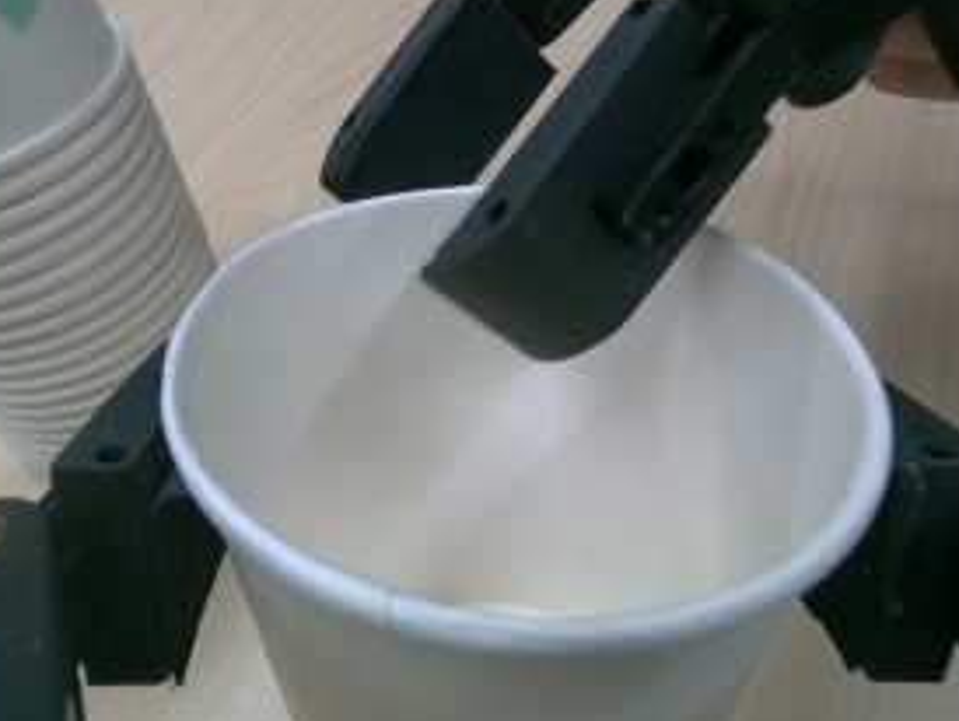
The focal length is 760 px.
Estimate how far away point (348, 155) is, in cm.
12.1
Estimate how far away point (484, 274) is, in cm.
8.7
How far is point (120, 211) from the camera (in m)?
0.158
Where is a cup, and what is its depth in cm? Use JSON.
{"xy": [533, 537], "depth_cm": 12.3}
